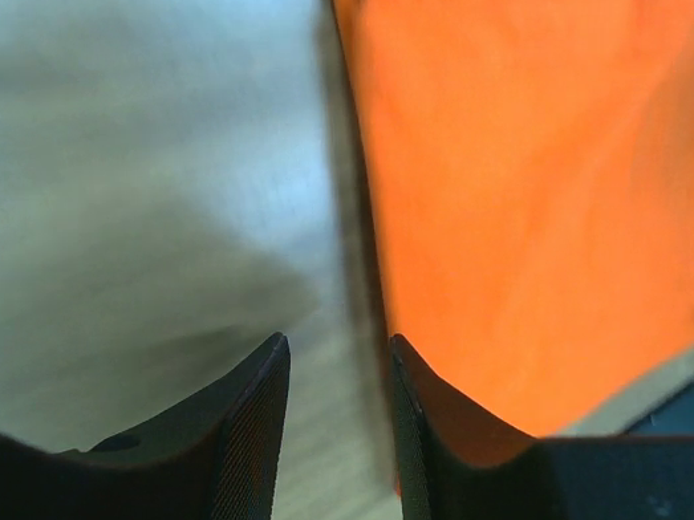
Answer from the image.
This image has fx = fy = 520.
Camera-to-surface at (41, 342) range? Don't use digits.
One hundred thirty-one millimetres.
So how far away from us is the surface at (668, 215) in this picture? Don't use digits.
Two hundred thirty-seven millimetres.
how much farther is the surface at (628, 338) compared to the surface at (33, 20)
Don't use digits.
One hundred forty millimetres.
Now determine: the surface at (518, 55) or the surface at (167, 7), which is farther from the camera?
The surface at (518, 55).
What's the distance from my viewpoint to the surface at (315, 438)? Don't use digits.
One hundred eighty-four millimetres.
